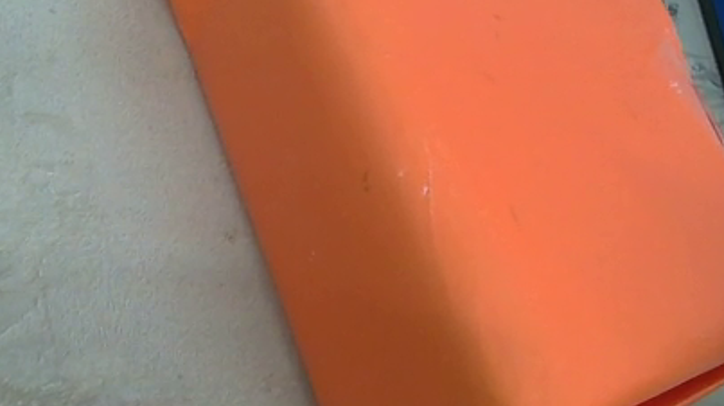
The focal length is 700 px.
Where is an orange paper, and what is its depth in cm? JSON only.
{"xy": [523, 248], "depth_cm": 16.6}
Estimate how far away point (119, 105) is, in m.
0.221
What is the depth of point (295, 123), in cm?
19.1
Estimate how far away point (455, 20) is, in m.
0.187
